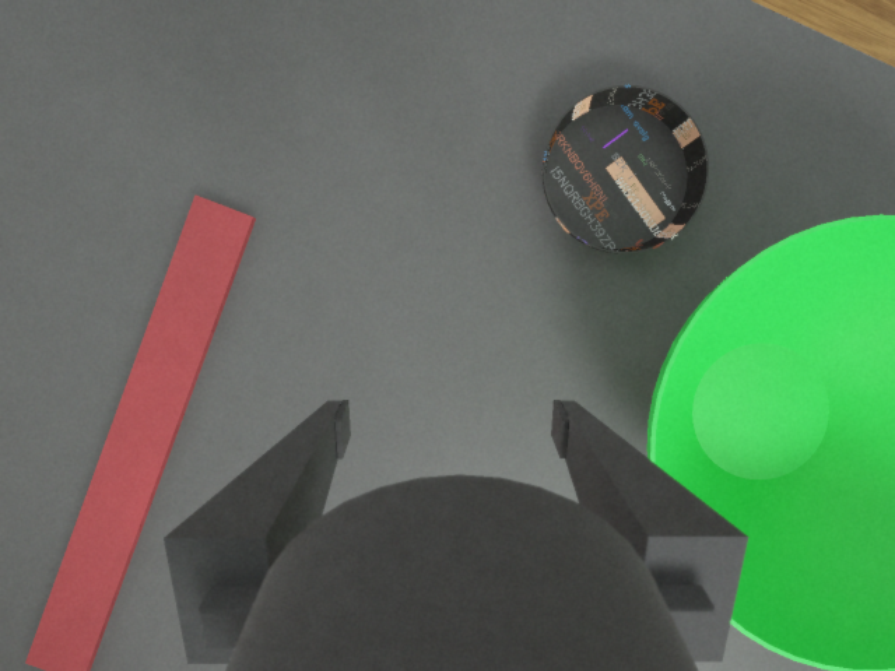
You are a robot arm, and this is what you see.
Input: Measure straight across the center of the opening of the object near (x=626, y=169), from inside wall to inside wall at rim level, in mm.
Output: 79 millimetres
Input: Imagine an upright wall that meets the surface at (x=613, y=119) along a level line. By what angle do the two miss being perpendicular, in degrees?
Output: 0°
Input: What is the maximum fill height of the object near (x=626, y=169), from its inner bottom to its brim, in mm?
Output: 15 millimetres
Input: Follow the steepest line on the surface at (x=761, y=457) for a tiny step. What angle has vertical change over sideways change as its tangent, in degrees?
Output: 0°
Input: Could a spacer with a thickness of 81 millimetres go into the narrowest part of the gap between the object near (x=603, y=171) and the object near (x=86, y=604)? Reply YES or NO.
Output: YES
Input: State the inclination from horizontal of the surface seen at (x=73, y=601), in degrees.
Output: 0°
